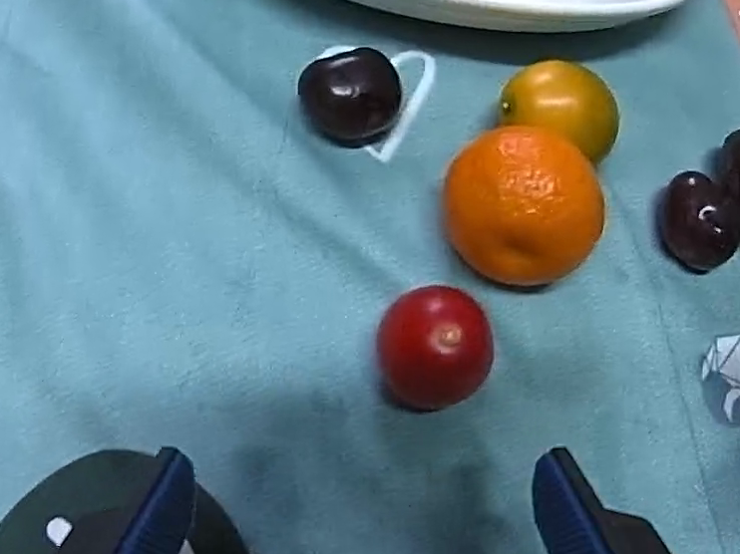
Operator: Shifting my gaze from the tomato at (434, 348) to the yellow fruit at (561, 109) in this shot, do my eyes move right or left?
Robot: right
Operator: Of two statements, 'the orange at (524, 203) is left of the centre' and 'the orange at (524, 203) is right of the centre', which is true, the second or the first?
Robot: the second
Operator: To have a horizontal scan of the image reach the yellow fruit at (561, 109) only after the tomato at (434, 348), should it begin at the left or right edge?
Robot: left
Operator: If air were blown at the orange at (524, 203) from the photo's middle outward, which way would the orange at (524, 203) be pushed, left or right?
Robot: right
